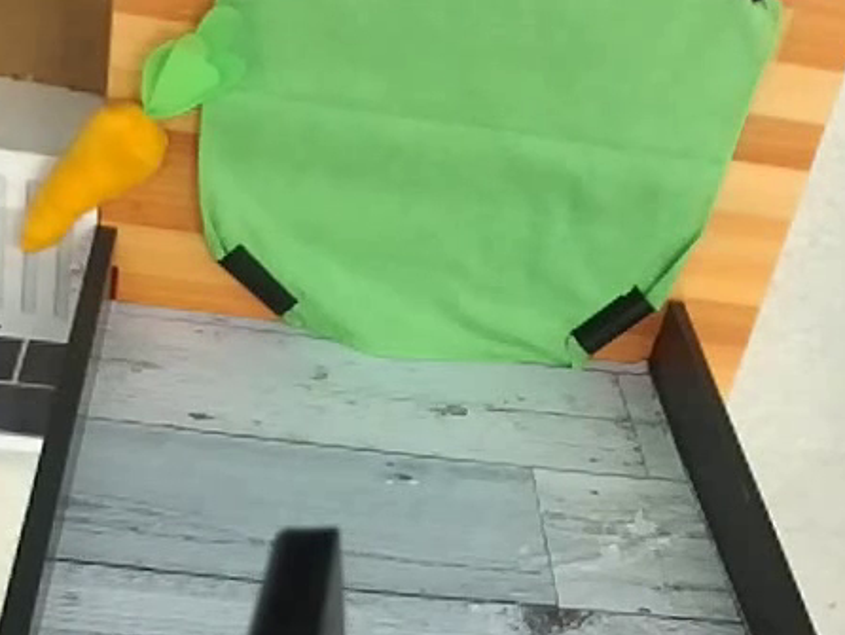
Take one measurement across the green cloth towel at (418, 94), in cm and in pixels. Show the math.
Physical size ≈ 31.4 cm
Endpoints: (167, 45), (730, 157)
Size in pixels = √((730 − 167)² + (157 − 45)²) = 574 px
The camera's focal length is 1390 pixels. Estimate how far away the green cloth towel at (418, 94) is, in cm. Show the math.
Distance = focal length × physical size ÷ size in pixels = 1390 × 31.4 ÷ 574 = 76.0 cm
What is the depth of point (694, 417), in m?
0.794
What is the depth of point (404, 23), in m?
0.739
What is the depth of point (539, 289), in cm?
82.3
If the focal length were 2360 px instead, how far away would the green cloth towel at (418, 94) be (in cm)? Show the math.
Distance = focal length × physical size ÷ size in pixels = 2360 × 31.4 ÷ 574 = 129.1 cm
